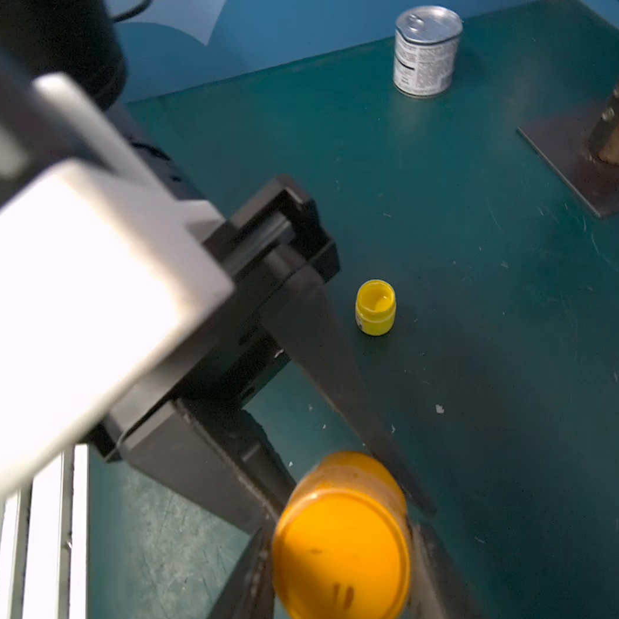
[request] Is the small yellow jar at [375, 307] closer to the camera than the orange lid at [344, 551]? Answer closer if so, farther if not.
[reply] farther
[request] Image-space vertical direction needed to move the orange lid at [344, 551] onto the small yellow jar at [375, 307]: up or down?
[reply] up
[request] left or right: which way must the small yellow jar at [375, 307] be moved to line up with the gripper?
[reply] left
